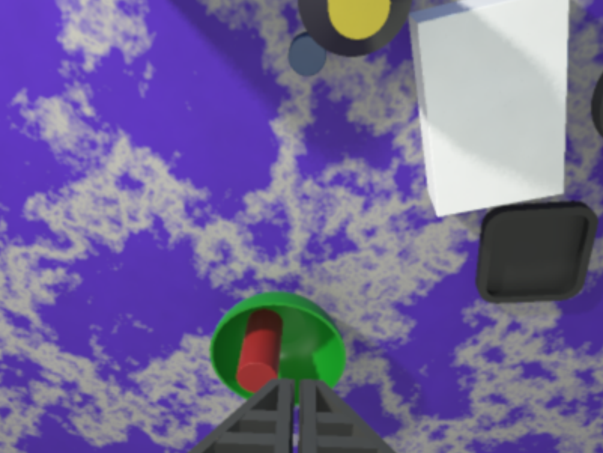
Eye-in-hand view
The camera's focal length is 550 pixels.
**Which is farther from the spot the photo was taken from, the bowl seen at (299, 342) or the cylinder seen at (306, 54)?**
the bowl

**Is it the case that the tray seen at (534, 252) is closer to the camera than the box seen at (493, 95)? Answer yes or no.**
no

**Checking: how far is the surface at (232, 355) from my camera right now?**
54.4cm

**Which object lies further away from the lens, the surface at (209, 367) or the surface at (248, 142)?**
the surface at (209, 367)

**Tell me: the surface at (257, 60) or the surface at (139, 366), which is nearer the camera?**
the surface at (257, 60)

**Guess how far the surface at (236, 44) is from the lens.**
43.4cm

**please estimate depth for the surface at (596, 161)**
46.8cm

**Let me check the distance from the cylinder seen at (306, 54) to the box seen at (493, 95).**
13.7cm

